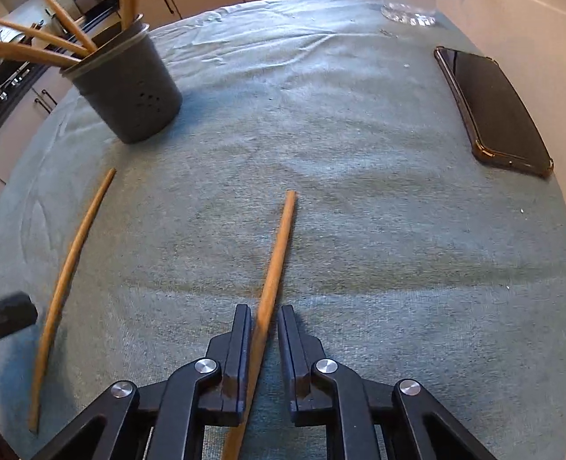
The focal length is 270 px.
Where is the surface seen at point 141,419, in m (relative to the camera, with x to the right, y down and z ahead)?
(-0.039, 0.054, 0.055)

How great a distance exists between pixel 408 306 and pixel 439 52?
252 mm

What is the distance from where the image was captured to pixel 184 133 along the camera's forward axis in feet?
0.674

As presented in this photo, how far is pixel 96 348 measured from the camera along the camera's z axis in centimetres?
13.3

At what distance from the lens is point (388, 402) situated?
0.064 metres

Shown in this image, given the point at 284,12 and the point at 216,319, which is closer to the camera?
the point at 216,319

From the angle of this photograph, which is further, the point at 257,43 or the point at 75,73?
the point at 257,43

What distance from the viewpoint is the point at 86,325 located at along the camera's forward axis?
14.1 cm

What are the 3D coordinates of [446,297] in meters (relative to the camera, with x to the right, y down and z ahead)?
(0.083, 0.032, 0.116)

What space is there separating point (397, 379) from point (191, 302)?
0.112m

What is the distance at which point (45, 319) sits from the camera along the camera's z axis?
148 millimetres

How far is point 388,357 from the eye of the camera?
0.109 metres

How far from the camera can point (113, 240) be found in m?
0.169

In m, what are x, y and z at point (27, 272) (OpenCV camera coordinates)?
(-0.249, 0.038, 0.176)

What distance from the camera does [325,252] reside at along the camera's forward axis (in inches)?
5.49

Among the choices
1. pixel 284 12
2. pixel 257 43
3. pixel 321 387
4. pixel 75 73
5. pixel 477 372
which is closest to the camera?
pixel 321 387

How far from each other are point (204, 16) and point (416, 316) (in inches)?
21.27

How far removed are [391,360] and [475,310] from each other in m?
0.053

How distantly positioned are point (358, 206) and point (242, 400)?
0.379 ft

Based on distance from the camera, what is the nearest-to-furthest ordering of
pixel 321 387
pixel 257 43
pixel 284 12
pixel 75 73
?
pixel 321 387 → pixel 75 73 → pixel 257 43 → pixel 284 12

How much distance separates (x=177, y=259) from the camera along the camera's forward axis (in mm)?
152

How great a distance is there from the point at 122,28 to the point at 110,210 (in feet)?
0.484

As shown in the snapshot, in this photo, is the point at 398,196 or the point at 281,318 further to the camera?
the point at 398,196
